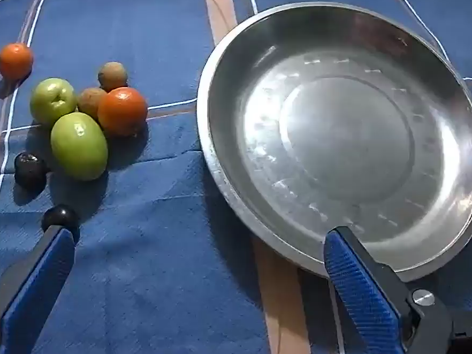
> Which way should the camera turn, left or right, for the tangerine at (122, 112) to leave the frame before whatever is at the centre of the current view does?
Right.
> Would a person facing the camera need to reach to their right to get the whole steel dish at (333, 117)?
No.
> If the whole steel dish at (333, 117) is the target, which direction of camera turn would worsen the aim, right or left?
Left.
